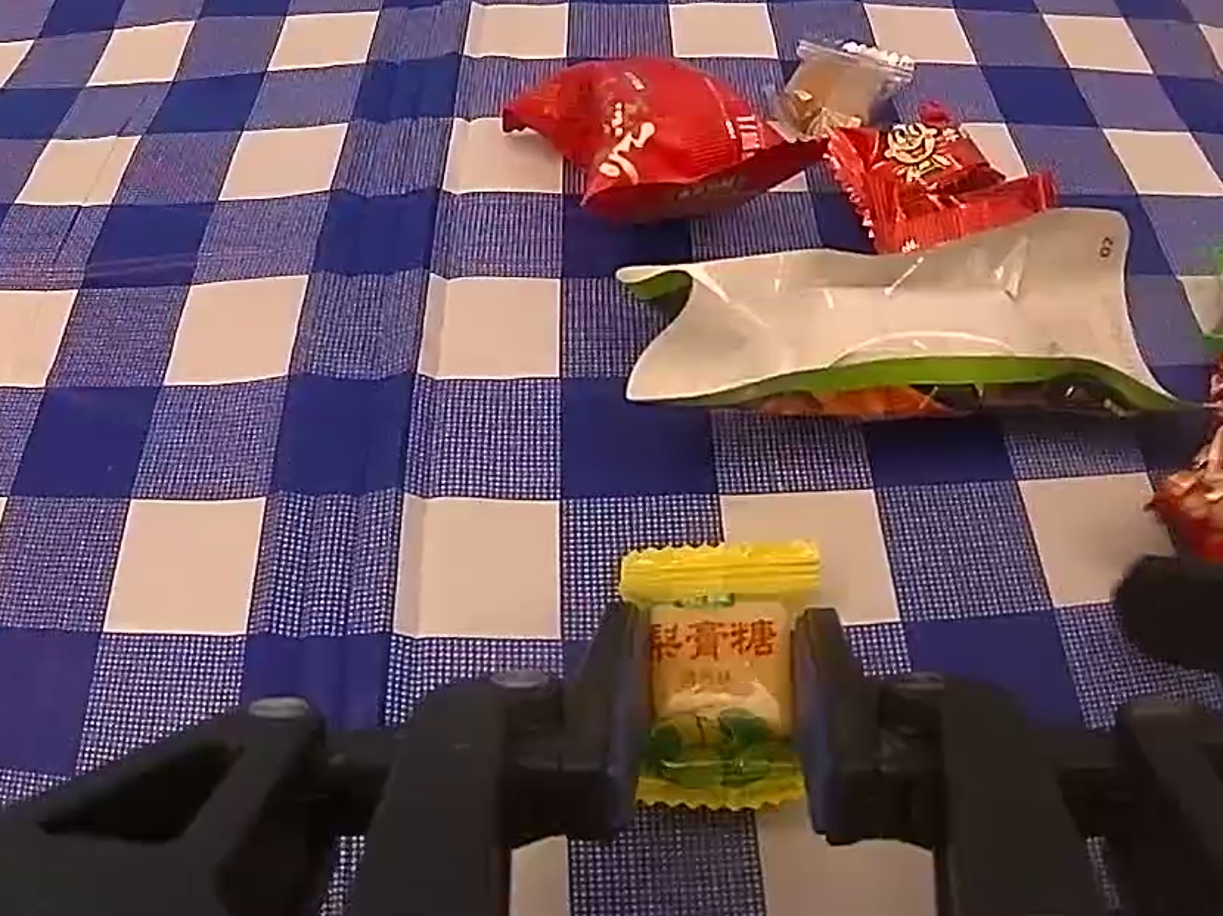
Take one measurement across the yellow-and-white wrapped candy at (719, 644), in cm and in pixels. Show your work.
Actual size ~ 3.6 cm
Edges: (719, 545), (719, 809)
Size in pixels = 809 - 545 = 264 px
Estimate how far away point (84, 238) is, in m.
0.224
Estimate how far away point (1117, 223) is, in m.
0.224
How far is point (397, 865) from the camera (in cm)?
6.8
